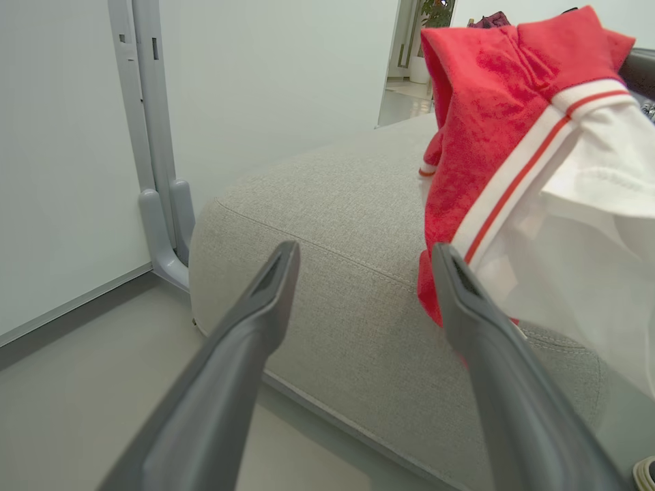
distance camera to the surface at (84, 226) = 59 cm
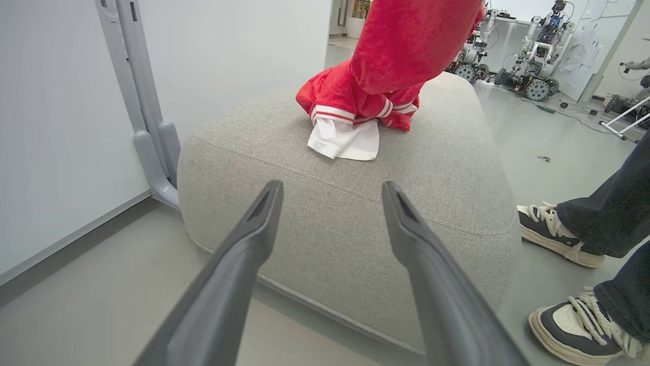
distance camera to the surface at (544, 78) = 248 cm
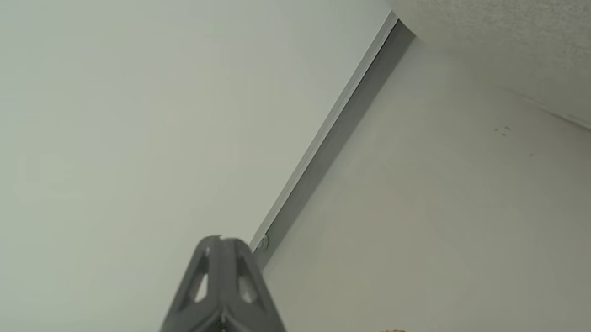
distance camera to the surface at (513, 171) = 56 cm
